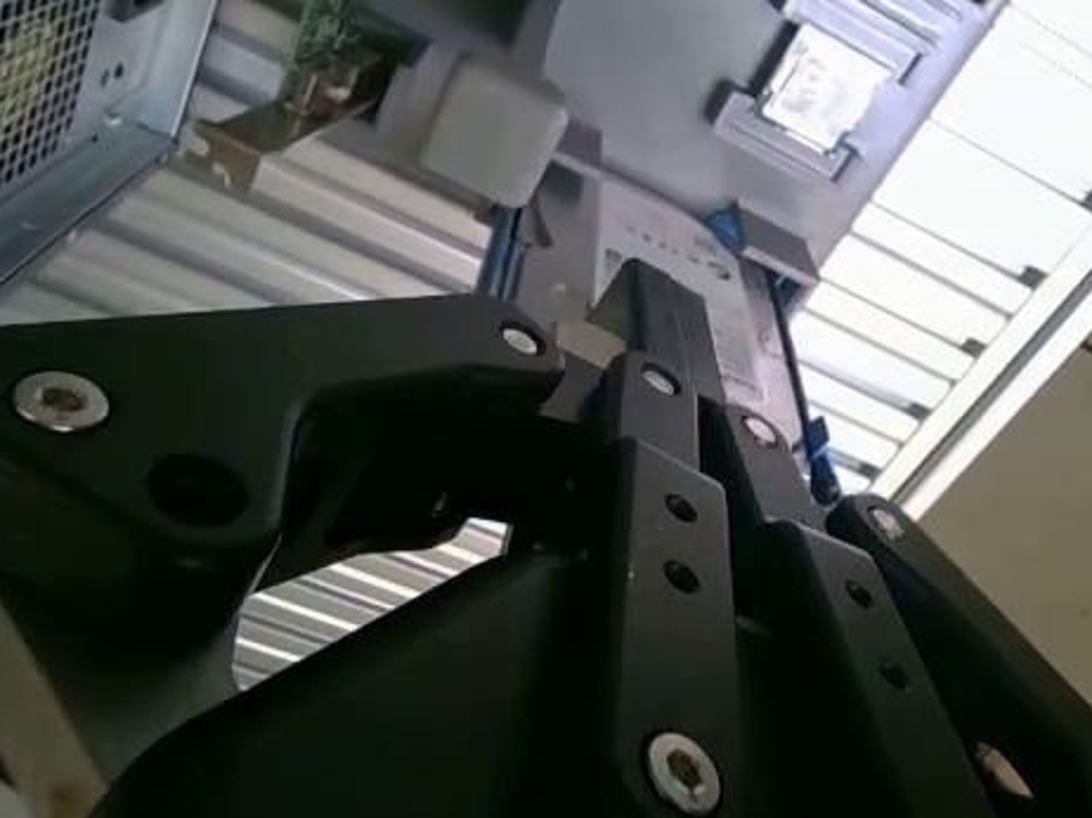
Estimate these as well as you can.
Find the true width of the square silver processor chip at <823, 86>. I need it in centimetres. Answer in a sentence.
To fit around the square silver processor chip at <823, 86>, the fingers should spread 3.7 centimetres.
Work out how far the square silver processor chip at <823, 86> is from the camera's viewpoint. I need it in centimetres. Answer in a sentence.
The square silver processor chip at <823, 86> lies at roughly 33.4 centimetres from the camera.
